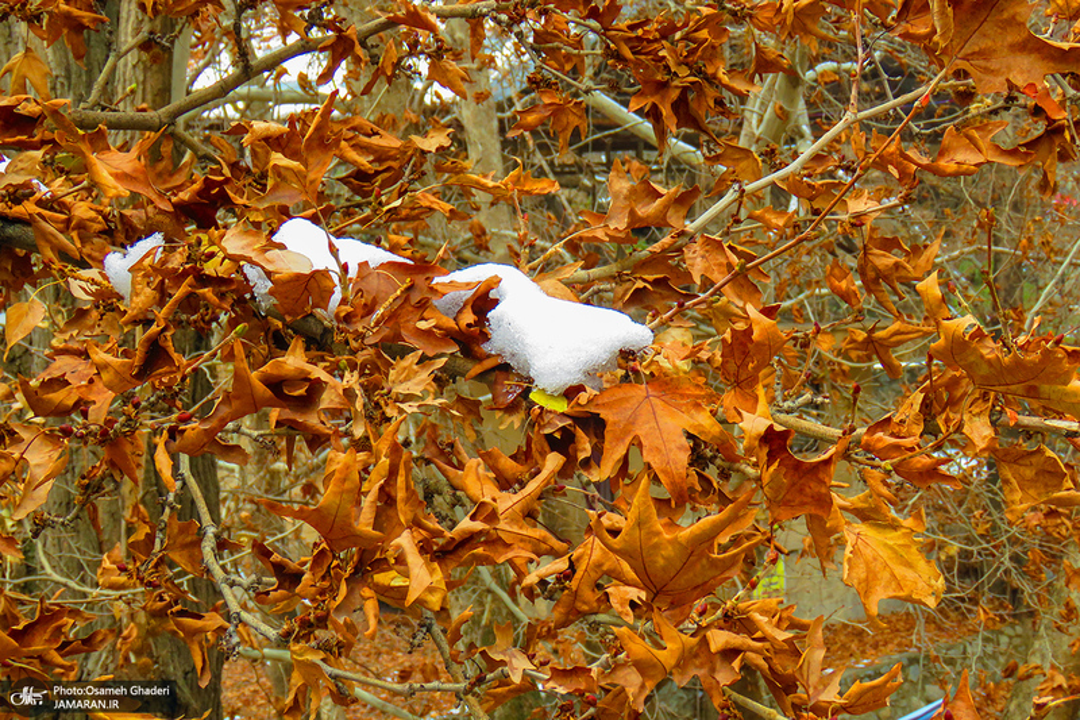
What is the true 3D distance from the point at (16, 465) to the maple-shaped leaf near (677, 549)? It's about 63 cm.
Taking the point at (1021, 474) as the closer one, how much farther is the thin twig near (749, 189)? 22 cm more distance.
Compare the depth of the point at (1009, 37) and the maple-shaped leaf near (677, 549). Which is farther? The point at (1009, 37) is the farther one.
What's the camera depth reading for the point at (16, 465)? Around 95 cm.
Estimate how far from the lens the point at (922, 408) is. Roughly 93 cm from the viewpoint.
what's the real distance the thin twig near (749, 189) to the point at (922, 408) approx 31 cm
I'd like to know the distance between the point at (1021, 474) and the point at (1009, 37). Straight line: 39 cm.
